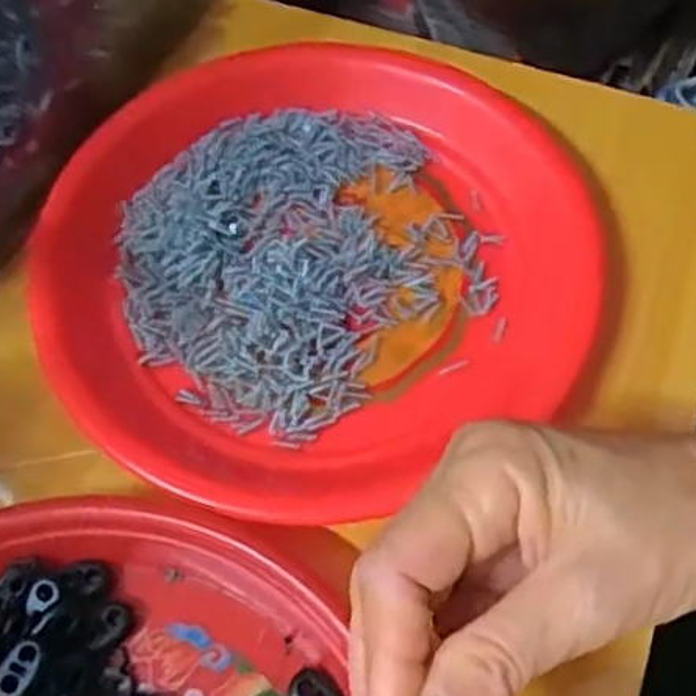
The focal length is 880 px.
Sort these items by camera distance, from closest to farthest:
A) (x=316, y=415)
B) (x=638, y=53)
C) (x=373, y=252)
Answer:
(x=316, y=415)
(x=373, y=252)
(x=638, y=53)

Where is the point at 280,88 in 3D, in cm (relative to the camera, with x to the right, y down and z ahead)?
(-3.2, -12.2, 41.8)

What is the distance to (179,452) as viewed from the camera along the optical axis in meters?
0.333

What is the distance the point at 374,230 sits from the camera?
1.297 feet

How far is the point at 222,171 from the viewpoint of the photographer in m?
0.403

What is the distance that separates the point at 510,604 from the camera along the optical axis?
22.1cm

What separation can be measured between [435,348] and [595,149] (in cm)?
17.1

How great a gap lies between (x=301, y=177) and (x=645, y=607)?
255mm

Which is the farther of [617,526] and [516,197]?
[516,197]

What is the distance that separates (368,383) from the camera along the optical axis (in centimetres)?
35.8

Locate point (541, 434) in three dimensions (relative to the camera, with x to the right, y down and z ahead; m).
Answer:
(0.051, 0.023, 0.232)

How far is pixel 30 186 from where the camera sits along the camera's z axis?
15.35 inches

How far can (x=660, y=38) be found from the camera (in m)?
1.019

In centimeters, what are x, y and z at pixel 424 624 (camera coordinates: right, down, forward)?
(1.9, 6.9, 21.8)

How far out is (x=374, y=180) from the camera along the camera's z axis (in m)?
0.407

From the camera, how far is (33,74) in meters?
0.390

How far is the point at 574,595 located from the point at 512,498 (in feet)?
0.091

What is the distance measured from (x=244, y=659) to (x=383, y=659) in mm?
111

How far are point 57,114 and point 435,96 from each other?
17.1 cm

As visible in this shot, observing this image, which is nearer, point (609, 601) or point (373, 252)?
point (609, 601)

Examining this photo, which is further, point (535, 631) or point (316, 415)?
point (316, 415)

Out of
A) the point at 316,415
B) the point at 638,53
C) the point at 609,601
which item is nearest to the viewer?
the point at 609,601

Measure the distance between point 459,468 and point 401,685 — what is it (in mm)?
56
